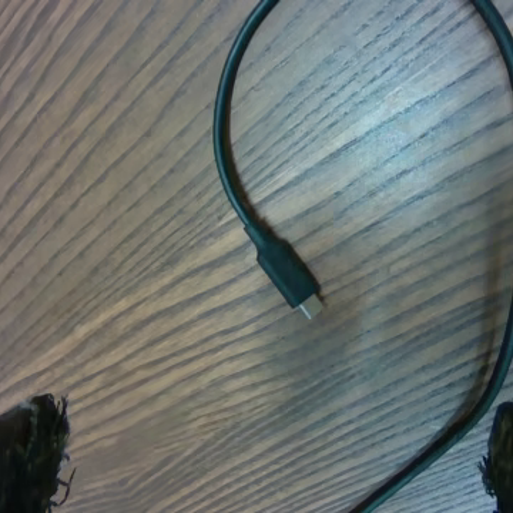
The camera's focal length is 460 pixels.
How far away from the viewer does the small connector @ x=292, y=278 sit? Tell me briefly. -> It's 17.0 cm away.
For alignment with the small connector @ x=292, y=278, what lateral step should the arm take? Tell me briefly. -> Maybe 0.3 cm to the right.
